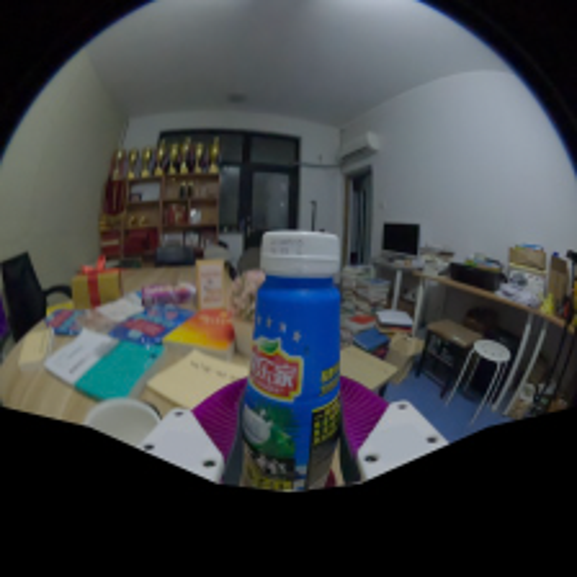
breadth of the white cap: 0.018 metres
the white cap major axis length: 0.032 metres
more remote of the dark doorway and the blue bottle: The dark doorway
the cluttered table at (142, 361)/the white cap farther from lens: The cluttered table
